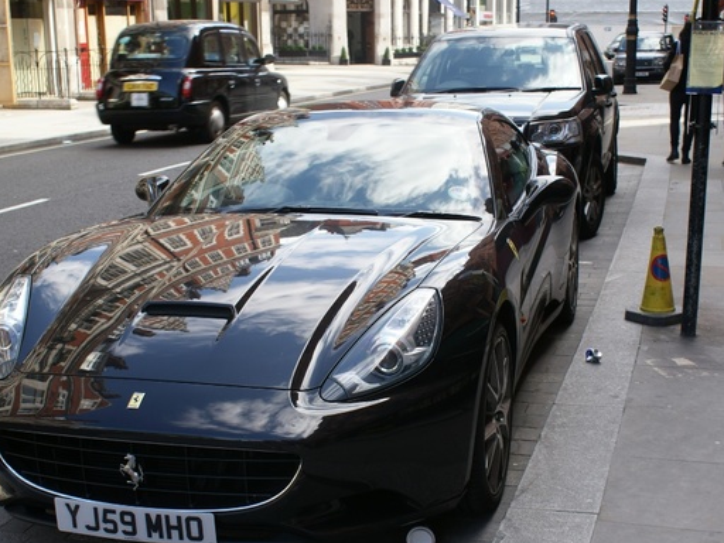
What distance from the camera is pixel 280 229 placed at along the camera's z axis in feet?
15.0

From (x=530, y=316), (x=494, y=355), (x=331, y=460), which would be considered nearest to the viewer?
(x=331, y=460)

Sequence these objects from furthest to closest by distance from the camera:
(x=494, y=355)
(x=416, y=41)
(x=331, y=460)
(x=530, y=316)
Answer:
1. (x=416, y=41)
2. (x=530, y=316)
3. (x=494, y=355)
4. (x=331, y=460)

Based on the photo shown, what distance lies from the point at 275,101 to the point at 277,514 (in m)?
17.7

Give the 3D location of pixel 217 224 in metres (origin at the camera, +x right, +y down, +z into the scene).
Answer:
(-0.61, -0.20, 4.67)

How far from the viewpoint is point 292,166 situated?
5093 millimetres

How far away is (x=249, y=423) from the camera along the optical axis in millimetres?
3340

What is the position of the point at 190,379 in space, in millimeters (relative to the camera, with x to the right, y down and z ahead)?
(-541, 341, 3480)

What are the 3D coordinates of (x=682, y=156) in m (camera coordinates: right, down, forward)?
(4.22, -1.52, 14.53)

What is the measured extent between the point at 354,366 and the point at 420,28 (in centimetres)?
6642

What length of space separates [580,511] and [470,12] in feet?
249

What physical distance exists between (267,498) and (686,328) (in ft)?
12.0

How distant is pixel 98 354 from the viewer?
12.0 ft

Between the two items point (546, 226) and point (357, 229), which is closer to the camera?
point (357, 229)

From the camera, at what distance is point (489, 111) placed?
5.86 meters

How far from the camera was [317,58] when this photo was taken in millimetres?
56377

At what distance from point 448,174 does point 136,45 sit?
14.2 m

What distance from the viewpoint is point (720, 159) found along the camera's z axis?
14.9 meters

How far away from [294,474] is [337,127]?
2.36 meters

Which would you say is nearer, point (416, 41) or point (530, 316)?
point (530, 316)

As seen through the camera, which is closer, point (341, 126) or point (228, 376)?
point (228, 376)

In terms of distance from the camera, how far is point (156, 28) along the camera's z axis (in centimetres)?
1834

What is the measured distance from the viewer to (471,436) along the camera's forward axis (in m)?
3.69
